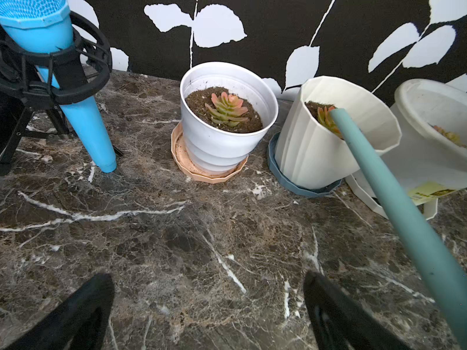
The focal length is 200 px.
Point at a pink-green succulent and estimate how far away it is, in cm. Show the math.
Location: (228, 111)
Endpoints: (210, 115), (243, 101)
Span in pixels = √((243 - 210)² + (115 - 101)²) = 36 px
True span ≈ 5.2 cm
Distance = focal length × true span / span in pixels = 200 × 5.2 / 36 = 28.9 cm
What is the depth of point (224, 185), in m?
0.318
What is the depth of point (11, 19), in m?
0.126
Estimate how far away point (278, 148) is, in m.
0.324
